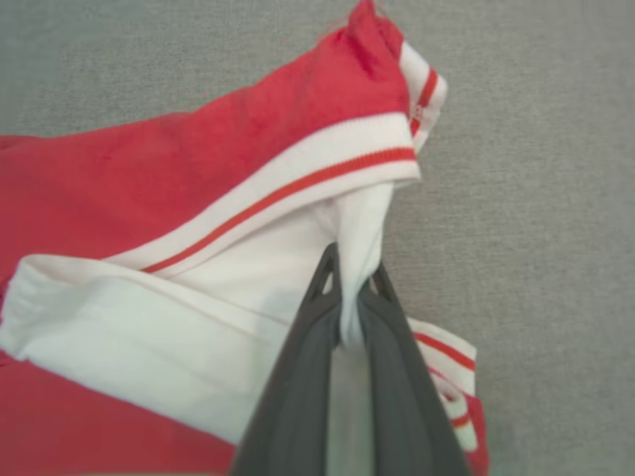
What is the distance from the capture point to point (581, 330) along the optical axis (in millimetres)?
141

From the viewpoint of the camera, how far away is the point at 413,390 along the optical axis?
5.8 cm

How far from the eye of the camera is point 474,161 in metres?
0.162

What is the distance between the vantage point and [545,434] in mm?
135

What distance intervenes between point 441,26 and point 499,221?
12.5cm

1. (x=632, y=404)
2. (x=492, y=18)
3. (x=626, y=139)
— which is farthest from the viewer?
(x=492, y=18)

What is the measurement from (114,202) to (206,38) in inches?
4.38

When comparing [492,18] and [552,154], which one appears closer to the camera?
[552,154]

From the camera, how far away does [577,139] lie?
162 mm

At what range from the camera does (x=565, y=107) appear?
0.167 m

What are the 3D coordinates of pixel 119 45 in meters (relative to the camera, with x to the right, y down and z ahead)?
(-0.116, -0.113, 0.197)

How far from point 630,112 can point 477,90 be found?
9.5 cm

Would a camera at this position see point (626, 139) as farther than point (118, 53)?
No

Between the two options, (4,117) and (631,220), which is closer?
(631,220)

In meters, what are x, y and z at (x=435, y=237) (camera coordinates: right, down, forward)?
(0.058, 0.000, 0.155)

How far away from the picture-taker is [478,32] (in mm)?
183

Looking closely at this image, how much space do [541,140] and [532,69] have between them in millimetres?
48

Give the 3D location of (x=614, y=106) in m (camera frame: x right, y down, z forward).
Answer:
(0.175, -0.078, 0.167)

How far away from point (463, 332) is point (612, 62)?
7.64 inches

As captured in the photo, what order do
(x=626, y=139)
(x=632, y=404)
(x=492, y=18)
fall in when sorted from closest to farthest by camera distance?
(x=632, y=404), (x=626, y=139), (x=492, y=18)

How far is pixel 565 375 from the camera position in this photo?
13.8 centimetres

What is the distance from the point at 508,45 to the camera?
0.589ft

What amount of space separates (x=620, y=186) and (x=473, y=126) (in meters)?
0.087
